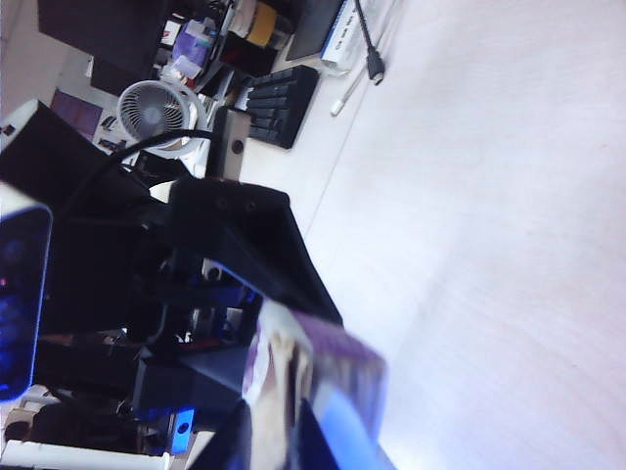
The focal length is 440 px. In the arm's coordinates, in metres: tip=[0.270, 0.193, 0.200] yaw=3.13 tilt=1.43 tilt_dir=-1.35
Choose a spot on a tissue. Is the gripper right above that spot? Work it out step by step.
Tissue: pixel (285, 376)
Where the gripper would land: (343, 424)
Error right in the image ≈ -0.005 m
Error up in the image ≈ 0.011 m
Image right, in the arm's axes = (cos(yaw), sin(yaw)) = (cos(3.13), sin(3.13)) = (-1.000, 0.012)
Image up, in the arm's axes = (-sin(yaw), cos(yaw)) = (-0.012, -1.000)
Move = error right * image right + error up * image up = -0.005 * (-1.000, 0.012) + 0.011 * (-0.012, -1.000) = (0.005, -0.011) m
Target = tip + move = (0.270, 0.193) + (0.005, -0.011) = (0.275, 0.182) m
Distance to move = sqrt(0.005^2 + (-0.011)^2) = 0.012 m
Lined up (within 0.02 m)? 0.012 < 0.02, so yes
